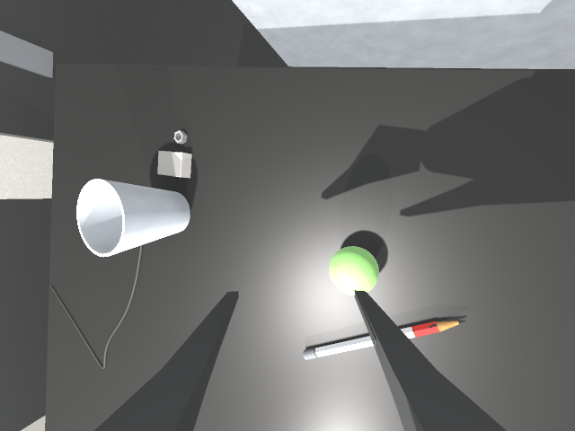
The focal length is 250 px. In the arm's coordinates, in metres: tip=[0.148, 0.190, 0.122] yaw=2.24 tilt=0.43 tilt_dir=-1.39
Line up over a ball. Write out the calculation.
Ball: pixel (353, 270)
Going straight down, the gripper lands at: (335, 255)
Gap right in the image ≈ 0.023 m
Gap up in the image ≈ -0.002 m
Image right, in the arm's axes = (cos(yaw), sin(yaw)) = (cos(2.24), sin(2.24)) = (-0.620, 0.784)
Image up, in the arm's axes = (-sin(yaw), cos(yaw)) = (-0.784, -0.620)
Move = gap right · image right + gap up · image up = 0.023 · (-0.620, 0.784) + (-0.002) · (-0.784, -0.620) = (-0.013, 0.019) m
Goal = tip + move = (0.148, 0.190) + (-0.013, 0.019) = (0.135, 0.209) m
Length of the move = √((-0.013)² + 0.019²) = 0.023 m
Lined up already (within 0.02 m)? 0.023 ≥ 0.02, so no
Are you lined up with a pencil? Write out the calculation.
Pencil: pixel (367, 341)
Going straight down, the gripper lands at: (335, 255)
Gap right in the image ≈ 0.030 m
Gap up in the image ≈ -0.072 m
Image right, in the arm's axes = (cos(yaw), sin(yaw)) = (cos(2.24), sin(2.24)) = (-0.620, 0.784)
Image up, in the arm's axes = (-sin(yaw), cos(yaw)) = (-0.784, -0.620)
Move = gap right · image right + gap up · image up = 0.030 · (-0.620, 0.784) + (-0.072) · (-0.784, -0.620) = (0.038, 0.068) m
Goal = tip + move = (0.148, 0.190) + (0.038, 0.068) = (0.186, 0.258) m
Length of the move = √(0.038² + 0.068²) = 0.078 m
Lined up (within 0.02 m)? 0.078 ≥ 0.02, so no
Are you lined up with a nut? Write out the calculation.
Nut: pixel (179, 137)
Going straight down, the gripper lands at: (335, 255)
Gap right in the image ≈ -0.187 m
Gap up in the image ≈ 0.128 m
Image right, in the arm's axes = (cos(yaw), sin(yaw)) = (cos(2.24), sin(2.24)) = (-0.620, 0.784)
Image up, in the arm's axes = (-sin(yaw), cos(yaw)) = (-0.784, -0.620)
Move = gap right · image right + gap up · image up = -0.187 · (-0.620, 0.784) + 0.128 · (-0.784, -0.620) = (0.016, -0.226) m
Goal = tip + move = (0.148, 0.190) + (0.016, -0.226) = (0.164, -0.036) m
Length of the move = √(0.016² + (-0.226)²) = 0.227 m
Lined up (within 0.02 m)? 0.227 ≥ 0.02, so no
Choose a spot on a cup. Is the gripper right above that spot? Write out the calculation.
Cup: pixel (138, 215)
Going straight down, the gripper lands at: (335, 255)
Gap right in the image ≈ -0.168 m
Gap up in the image ≈ 0.040 m
Image right, in the arm's axes = (cos(yaw), sin(yaw)) = (cos(2.24), sin(2.24)) = (-0.620, 0.784)
Image up, in the arm's axes = (-sin(yaw), cos(yaw)) = (-0.784, -0.620)
Move = gap right · image right + gap up · image up = -0.168 · (-0.620, 0.784) + 0.040 · (-0.784, -0.620) = (0.073, -0.157) m
Goal = tip + move = (0.148, 0.190) + (0.073, -0.157) = (0.221, 0.033) m
Length of the move = √(0.073² + (-0.157)²) = 0.173 m
Lined up (within 0.02 m)? 0.173 ≥ 0.02, so no
